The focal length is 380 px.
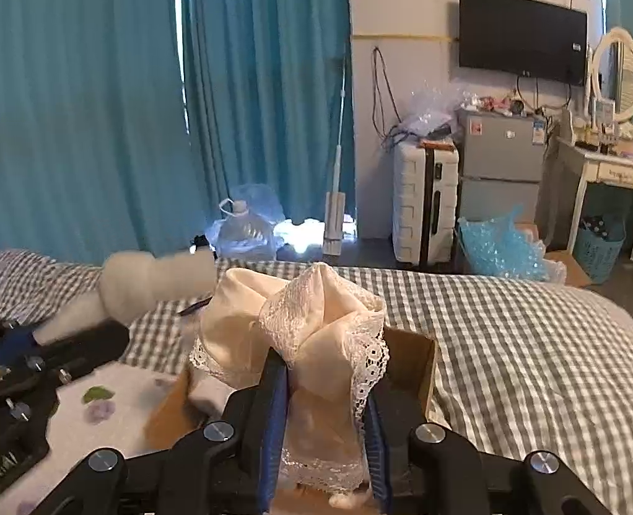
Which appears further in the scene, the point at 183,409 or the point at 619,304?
the point at 619,304

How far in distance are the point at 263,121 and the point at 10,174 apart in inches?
55.91

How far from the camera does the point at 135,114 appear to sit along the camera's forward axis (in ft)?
4.998

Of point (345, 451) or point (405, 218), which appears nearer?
point (345, 451)

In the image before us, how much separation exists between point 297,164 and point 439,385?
186.0 cm

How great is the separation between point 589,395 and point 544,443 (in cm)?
9.2

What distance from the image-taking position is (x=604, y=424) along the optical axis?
12.08 inches

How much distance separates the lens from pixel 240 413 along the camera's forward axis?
0.273 ft

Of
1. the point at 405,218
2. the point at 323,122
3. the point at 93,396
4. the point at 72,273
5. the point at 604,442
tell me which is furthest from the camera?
the point at 323,122

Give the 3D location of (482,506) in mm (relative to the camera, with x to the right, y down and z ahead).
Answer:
(29, 44, 52)

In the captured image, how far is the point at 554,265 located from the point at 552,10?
1.312m

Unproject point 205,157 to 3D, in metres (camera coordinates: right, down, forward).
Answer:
(-0.659, -0.595, 2.149)

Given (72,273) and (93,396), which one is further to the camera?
(72,273)

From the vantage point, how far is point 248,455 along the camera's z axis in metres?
0.070

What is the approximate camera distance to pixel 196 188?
7.055 feet

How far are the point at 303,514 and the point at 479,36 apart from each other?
78.75 inches

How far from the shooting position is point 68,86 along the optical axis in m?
1.092

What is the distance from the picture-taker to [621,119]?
147.5 centimetres

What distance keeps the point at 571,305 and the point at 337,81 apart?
1.780m

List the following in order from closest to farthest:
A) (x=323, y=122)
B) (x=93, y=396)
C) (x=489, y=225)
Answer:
(x=93, y=396)
(x=489, y=225)
(x=323, y=122)

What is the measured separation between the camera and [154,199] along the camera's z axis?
68.46 inches

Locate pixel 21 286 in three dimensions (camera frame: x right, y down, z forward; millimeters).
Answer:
(-667, 63, 673)

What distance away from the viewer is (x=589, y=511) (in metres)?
0.044
